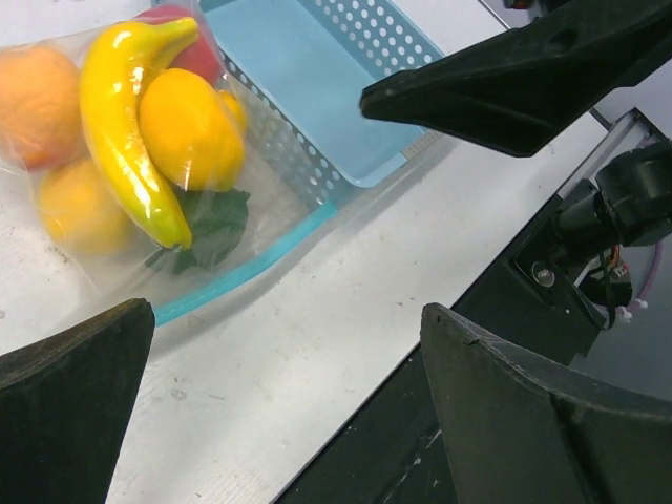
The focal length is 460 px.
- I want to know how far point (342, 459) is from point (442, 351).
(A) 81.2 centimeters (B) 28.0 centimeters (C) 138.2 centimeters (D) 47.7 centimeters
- (B) 28.0 centimeters
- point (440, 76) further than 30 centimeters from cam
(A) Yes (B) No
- (B) No
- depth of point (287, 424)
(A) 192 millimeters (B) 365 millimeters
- (B) 365 millimeters
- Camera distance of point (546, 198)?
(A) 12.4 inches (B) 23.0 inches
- (B) 23.0 inches
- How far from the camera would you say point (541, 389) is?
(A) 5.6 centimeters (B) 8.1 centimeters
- (B) 8.1 centimeters
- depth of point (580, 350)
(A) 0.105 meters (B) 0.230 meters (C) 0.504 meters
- (C) 0.504 meters
